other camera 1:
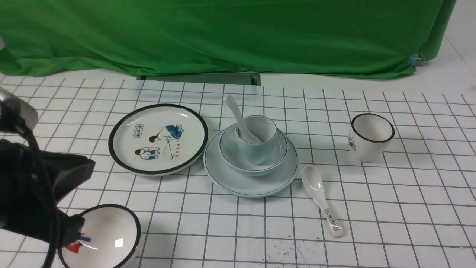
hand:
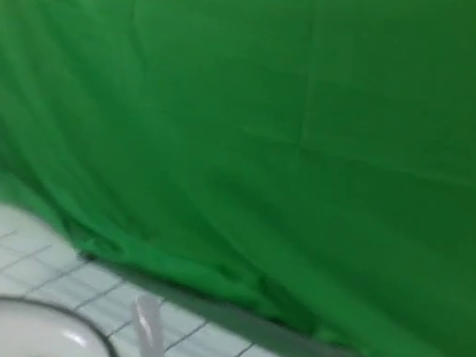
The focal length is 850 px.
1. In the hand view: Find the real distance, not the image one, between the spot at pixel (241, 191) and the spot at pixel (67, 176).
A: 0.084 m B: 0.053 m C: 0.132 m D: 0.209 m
D
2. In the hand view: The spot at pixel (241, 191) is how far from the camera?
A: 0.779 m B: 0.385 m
A
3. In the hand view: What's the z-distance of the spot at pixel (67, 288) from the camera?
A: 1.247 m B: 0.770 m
B
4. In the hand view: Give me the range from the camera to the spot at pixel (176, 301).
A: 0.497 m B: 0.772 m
B
